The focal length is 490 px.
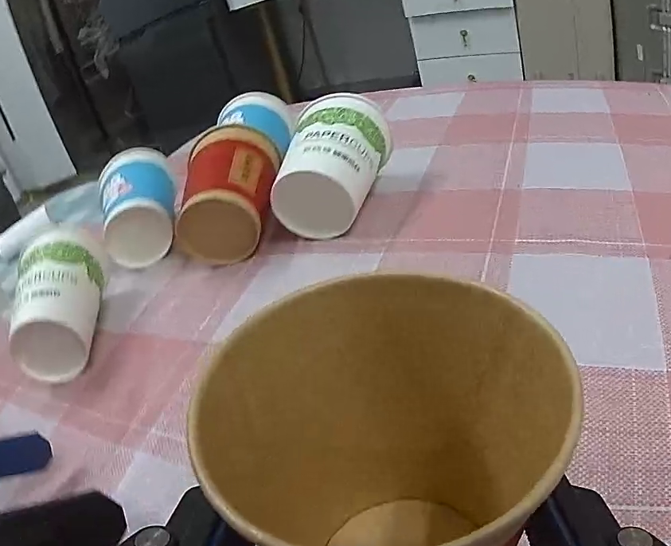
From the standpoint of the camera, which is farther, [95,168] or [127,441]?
[95,168]

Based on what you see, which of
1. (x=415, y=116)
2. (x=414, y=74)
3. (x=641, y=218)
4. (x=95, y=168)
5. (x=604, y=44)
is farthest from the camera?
(x=95, y=168)

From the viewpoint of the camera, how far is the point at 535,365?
3.36 inches

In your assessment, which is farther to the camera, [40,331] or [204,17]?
[204,17]

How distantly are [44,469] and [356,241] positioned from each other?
0.710 feet

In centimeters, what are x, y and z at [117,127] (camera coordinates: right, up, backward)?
(-117.9, 79.3, -235.7)

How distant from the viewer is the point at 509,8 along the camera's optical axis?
1.31m

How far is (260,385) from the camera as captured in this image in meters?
0.10

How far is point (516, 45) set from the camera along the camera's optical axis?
54.56 inches

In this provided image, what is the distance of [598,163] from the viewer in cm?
29.0

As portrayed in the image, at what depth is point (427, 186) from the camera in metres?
0.32

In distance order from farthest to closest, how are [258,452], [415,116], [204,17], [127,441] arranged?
[204,17] > [415,116] > [127,441] > [258,452]

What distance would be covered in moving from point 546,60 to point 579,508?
62.92 inches

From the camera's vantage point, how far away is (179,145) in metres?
2.09

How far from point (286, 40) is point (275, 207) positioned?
2.00 m

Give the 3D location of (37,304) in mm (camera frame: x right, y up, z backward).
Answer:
(-170, -14, -240)

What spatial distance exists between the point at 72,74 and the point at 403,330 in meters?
2.85

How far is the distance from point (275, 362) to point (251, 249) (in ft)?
0.67

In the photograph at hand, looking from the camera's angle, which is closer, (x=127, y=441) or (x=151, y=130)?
(x=127, y=441)

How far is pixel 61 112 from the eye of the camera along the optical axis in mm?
2438

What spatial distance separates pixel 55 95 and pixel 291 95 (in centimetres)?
152.0

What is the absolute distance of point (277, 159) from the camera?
0.34 m

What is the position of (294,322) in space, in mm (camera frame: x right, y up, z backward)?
(-9, -10, -103)
